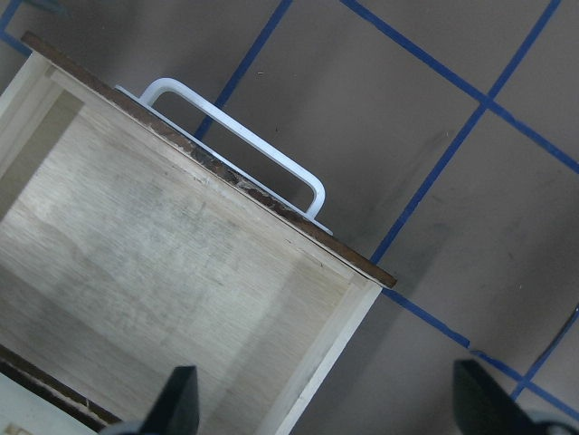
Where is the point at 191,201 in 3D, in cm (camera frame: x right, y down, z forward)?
(-8.6, -1.5, 36.3)

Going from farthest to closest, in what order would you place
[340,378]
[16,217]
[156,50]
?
[340,378], [156,50], [16,217]

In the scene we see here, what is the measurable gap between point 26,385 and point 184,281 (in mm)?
133

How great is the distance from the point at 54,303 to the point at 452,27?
476 millimetres

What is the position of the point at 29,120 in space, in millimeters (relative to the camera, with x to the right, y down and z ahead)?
(-209, -79, 334)

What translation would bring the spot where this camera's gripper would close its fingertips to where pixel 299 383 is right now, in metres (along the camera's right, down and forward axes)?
(-0.005, 0.076, 0.181)

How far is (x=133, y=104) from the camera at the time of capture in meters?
0.293

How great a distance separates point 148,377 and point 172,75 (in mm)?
307

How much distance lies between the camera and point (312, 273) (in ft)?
1.229

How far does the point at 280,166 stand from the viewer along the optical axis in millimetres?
468

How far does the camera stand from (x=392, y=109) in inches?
18.21

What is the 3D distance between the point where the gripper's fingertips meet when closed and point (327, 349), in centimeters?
18.0

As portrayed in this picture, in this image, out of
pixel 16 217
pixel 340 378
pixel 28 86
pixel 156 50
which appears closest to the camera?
pixel 28 86

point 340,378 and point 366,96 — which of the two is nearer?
point 366,96

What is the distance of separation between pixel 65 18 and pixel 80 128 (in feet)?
0.587

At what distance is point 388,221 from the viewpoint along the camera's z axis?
0.477m

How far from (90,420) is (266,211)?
0.188 metres

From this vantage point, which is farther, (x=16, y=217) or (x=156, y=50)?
(x=156, y=50)

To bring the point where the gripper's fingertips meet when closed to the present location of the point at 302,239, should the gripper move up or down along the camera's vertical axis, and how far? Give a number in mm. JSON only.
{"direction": "up", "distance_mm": 41}

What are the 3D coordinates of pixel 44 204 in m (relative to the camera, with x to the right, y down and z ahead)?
(-0.206, -0.012, 0.350)

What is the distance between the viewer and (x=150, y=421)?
112 mm

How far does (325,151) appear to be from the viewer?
0.467 metres

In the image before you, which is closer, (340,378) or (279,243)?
(279,243)

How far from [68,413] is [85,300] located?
0.325 ft

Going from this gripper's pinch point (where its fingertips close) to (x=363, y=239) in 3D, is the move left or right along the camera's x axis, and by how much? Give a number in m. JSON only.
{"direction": "right", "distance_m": 0.070}

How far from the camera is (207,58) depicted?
1.489 ft

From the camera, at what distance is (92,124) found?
354 millimetres
